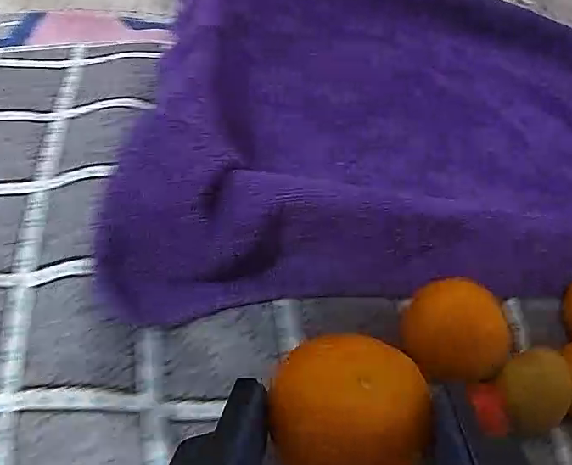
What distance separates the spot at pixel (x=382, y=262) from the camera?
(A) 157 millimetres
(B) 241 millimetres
A
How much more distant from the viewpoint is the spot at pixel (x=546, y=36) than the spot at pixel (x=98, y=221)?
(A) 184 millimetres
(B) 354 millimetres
A
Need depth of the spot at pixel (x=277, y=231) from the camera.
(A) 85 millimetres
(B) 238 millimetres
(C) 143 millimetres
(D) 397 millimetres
C
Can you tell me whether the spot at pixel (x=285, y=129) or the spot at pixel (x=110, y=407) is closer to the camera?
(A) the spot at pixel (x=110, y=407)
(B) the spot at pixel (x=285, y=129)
A
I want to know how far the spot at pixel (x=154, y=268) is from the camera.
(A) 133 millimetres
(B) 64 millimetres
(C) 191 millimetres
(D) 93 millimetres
A
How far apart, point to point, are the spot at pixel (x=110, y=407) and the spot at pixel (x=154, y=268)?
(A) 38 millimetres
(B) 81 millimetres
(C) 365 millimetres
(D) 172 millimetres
A
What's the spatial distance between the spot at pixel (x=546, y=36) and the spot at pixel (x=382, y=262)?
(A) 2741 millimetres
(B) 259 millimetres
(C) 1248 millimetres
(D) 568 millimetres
B
